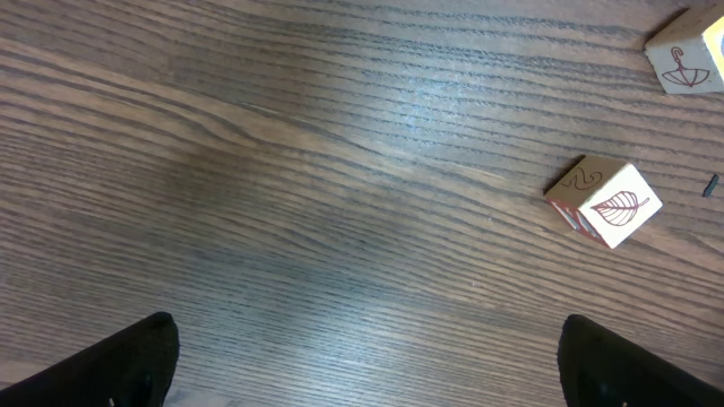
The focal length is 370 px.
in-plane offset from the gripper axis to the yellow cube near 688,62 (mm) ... right 146, up 58
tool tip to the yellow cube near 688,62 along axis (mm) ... 104
